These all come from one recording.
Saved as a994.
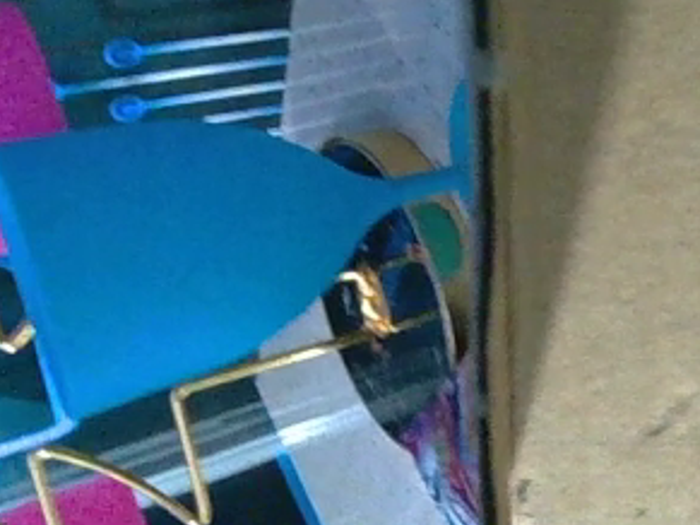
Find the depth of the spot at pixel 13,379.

Somewhere near 66.6 cm.

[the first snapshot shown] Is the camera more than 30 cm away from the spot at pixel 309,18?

Yes.

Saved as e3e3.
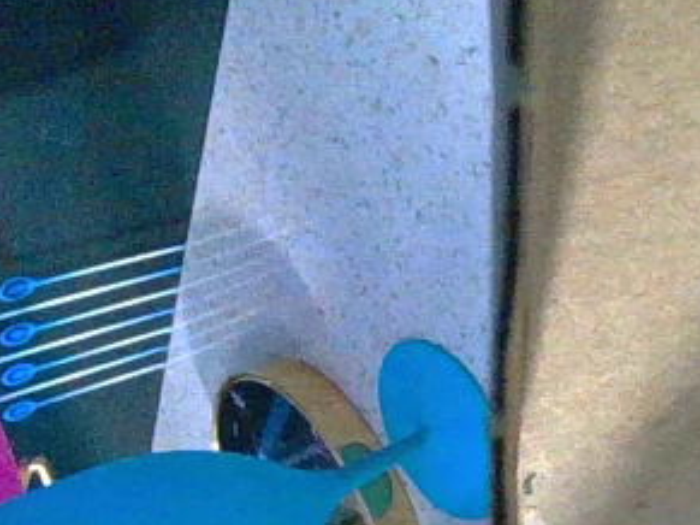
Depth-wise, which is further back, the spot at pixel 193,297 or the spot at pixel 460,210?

The spot at pixel 193,297.

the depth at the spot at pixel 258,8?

That's 38.6 cm.

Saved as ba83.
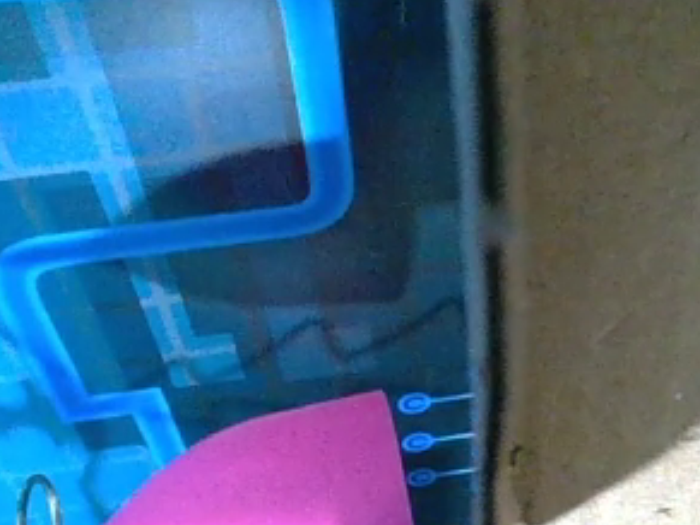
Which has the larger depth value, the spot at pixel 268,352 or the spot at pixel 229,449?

The spot at pixel 268,352 is more distant.

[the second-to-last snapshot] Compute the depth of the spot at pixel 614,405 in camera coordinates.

Close to 11.0 cm.

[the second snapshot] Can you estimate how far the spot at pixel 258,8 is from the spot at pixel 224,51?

Around 3.8 cm, point to point.

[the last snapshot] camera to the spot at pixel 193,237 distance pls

Close to 40.1 cm.

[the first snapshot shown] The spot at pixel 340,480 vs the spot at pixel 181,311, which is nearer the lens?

The spot at pixel 181,311 is nearer the lens.

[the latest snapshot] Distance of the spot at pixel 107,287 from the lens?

Its depth is about 41.8 cm.

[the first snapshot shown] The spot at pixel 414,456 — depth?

Close to 42.4 cm.

